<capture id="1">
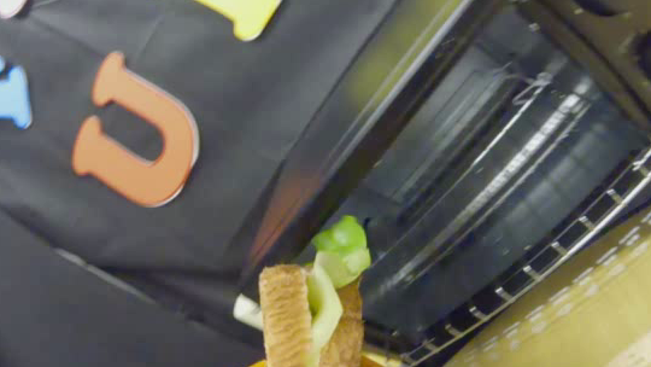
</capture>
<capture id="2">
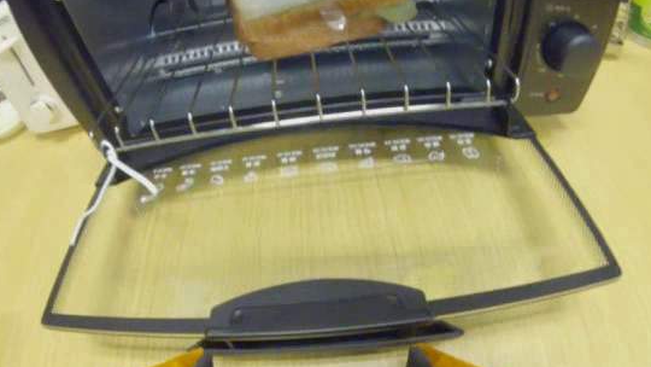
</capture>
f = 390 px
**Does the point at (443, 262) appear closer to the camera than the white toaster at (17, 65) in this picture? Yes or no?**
Yes.

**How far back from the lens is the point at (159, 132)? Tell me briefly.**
The estimated depth of the point at (159, 132) from the camera is 0.218 m.

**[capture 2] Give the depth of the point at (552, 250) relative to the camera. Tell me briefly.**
Relative to the camera, the point at (552, 250) sits at a depth of 0.182 m.

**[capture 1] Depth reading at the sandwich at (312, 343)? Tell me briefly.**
The camera is separated from the sandwich at (312, 343) by 0.120 m.

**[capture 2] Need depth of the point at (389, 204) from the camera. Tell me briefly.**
The distance from the camera to the point at (389, 204) is 0.208 m.

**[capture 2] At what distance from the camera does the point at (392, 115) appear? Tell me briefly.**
Relative to the camera, the point at (392, 115) sits at a depth of 0.223 m.

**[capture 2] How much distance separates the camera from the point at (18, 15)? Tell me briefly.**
The z-distance from the camera to the point at (18, 15) is 0.135 m.

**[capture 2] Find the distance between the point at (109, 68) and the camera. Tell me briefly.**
The point at (109, 68) lies at roughly 0.203 m from the camera.

